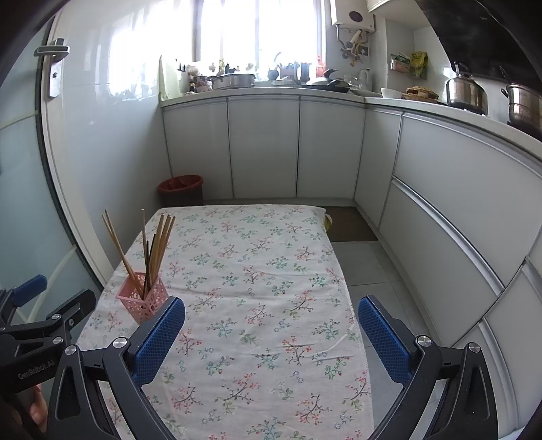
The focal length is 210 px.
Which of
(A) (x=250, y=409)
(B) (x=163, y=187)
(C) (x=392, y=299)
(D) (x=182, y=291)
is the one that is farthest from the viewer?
(B) (x=163, y=187)

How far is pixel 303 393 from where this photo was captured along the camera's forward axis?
259 mm

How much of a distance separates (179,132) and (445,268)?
1.44 metres

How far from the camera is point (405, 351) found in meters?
0.06

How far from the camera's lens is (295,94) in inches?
36.90

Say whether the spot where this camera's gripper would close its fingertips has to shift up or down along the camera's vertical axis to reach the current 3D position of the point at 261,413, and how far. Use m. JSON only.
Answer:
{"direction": "down", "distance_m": 0.229}

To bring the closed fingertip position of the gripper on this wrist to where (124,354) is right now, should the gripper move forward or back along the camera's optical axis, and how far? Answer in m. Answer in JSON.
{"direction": "back", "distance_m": 0.072}

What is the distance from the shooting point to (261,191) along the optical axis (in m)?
1.28

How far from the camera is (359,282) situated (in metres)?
0.86

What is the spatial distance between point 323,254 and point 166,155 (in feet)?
3.58

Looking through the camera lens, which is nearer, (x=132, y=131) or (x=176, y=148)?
(x=132, y=131)

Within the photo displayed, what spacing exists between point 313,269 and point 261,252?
0.474 ft

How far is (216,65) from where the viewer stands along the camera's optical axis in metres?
1.20

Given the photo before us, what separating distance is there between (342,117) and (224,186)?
835mm

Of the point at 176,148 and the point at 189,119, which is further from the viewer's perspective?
the point at 176,148

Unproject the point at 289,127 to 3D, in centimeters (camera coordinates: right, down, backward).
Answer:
(9.8, -62.0, -105.1)

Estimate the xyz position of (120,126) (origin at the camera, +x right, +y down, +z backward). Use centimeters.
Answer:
(-63.4, -46.6, -60.1)

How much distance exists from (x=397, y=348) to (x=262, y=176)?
4.063 ft

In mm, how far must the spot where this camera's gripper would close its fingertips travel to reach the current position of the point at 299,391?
249

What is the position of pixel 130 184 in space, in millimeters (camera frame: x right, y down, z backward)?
(-635, -238, -754)

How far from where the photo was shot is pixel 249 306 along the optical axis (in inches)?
16.15

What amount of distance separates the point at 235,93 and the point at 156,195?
0.71 m

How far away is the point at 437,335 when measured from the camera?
0.52 metres

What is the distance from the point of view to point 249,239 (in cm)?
58.9

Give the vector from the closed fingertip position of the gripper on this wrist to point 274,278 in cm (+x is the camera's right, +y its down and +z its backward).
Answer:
(0.4, 5.6, -34.6)

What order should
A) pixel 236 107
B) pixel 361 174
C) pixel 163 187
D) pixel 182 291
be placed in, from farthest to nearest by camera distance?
pixel 361 174 → pixel 163 187 → pixel 236 107 → pixel 182 291

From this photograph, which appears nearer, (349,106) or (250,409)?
(250,409)
